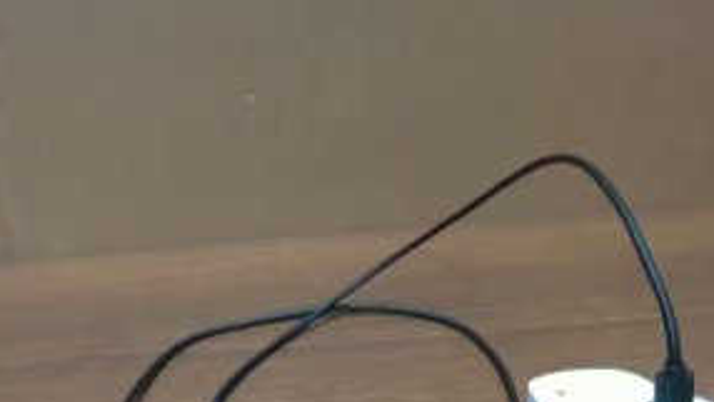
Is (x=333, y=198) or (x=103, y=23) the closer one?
(x=103, y=23)

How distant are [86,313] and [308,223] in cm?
18.7

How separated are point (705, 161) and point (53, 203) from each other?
51.3cm

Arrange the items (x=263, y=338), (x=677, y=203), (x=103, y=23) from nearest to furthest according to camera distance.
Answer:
(x=263, y=338) → (x=103, y=23) → (x=677, y=203)

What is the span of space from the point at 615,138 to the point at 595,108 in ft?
0.101

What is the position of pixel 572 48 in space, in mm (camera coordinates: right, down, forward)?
(159, -112, 618)

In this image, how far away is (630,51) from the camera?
624mm

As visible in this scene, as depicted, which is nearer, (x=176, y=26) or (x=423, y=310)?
(x=423, y=310)

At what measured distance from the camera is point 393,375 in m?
0.451

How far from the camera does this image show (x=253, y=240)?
0.633 m

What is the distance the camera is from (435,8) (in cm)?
59.6

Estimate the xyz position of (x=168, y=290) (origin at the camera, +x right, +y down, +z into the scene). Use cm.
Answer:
(-13.2, 6.3, 55.8)

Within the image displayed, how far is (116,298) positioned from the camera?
1.801 ft

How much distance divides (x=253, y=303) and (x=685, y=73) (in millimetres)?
373

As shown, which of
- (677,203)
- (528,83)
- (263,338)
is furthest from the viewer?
(677,203)

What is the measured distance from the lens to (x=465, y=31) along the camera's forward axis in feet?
1.979

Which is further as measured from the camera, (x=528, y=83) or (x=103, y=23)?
(x=528, y=83)

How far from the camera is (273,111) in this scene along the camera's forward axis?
60.5cm

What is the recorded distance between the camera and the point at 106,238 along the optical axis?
0.621 m

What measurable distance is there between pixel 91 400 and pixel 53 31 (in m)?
0.271

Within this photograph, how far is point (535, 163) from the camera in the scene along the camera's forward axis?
603 mm

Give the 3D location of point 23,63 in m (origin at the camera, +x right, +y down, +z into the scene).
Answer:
(-0.236, -0.096, 0.572)

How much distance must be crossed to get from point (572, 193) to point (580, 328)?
0.608 feet
